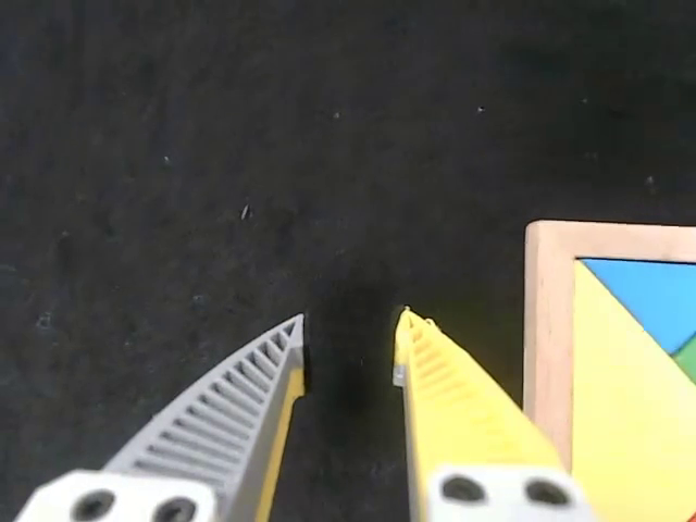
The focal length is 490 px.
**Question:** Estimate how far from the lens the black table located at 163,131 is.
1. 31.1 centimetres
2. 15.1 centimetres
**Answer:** 2

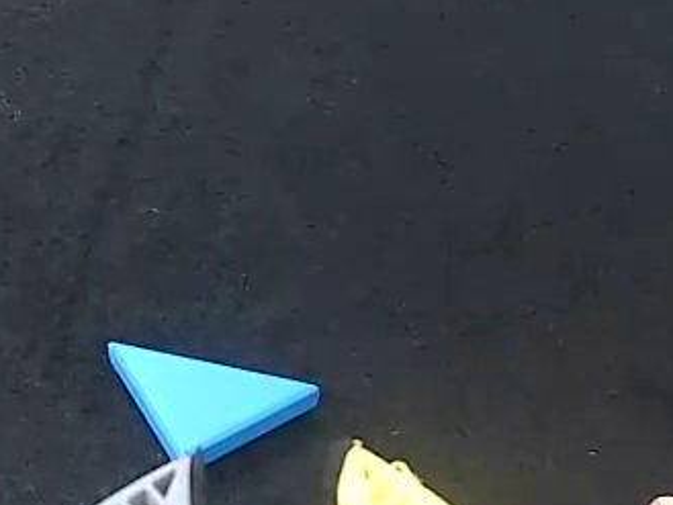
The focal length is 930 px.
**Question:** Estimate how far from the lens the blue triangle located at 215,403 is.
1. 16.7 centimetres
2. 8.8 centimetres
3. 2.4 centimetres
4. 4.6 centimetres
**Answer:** 1

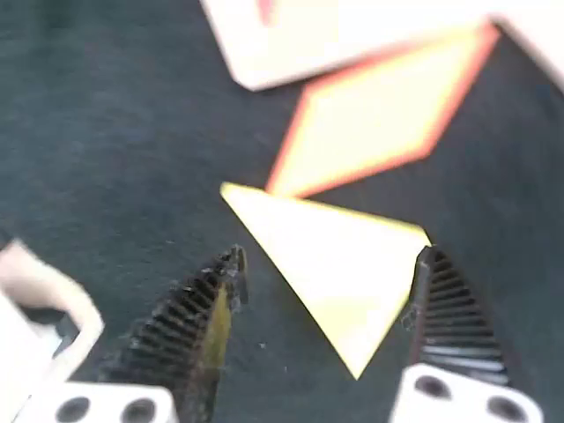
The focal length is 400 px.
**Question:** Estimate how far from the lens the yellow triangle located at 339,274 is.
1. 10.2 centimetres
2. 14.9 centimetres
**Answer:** 2

